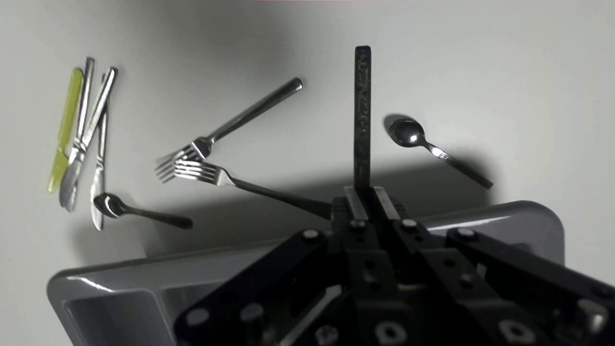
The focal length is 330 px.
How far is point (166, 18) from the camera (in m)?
0.358
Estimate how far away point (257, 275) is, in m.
0.099
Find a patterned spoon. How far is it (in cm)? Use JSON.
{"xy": [362, 116], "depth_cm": 16.5}
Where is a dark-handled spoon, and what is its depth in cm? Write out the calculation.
Pixel: (144, 212)
Edge pixels: (95, 200), (187, 229)
Apparent size = √((187 − 95)² + (229 − 200)²) = 96 px
Real size ≈ 12.8 cm
Depth = focal length × real size / apparent size = 330 × 12.8 / 96 = 44.0 cm
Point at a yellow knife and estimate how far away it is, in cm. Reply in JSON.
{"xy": [68, 116], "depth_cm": 40.6}
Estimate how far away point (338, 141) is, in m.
0.373
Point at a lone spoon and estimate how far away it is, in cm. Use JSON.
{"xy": [436, 152], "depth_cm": 35.9}
